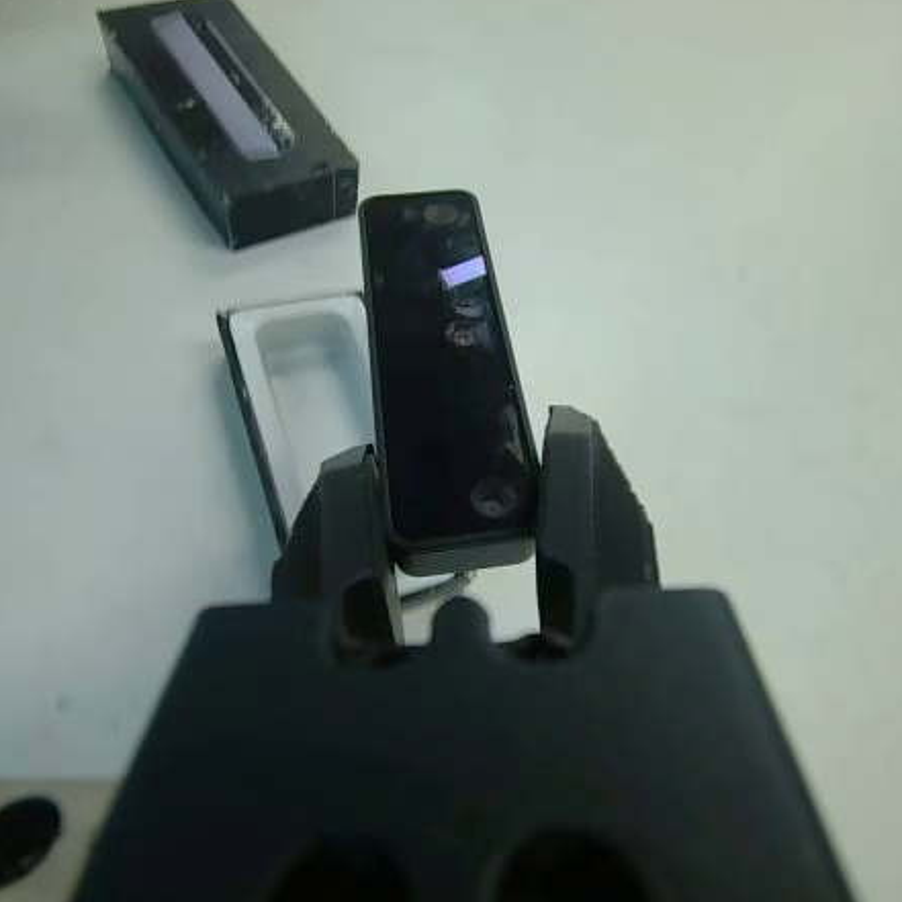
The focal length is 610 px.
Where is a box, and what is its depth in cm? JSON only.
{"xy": [264, 164], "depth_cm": 21.2}
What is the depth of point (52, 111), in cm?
23.3
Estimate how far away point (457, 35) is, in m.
0.32
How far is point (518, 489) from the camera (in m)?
0.11
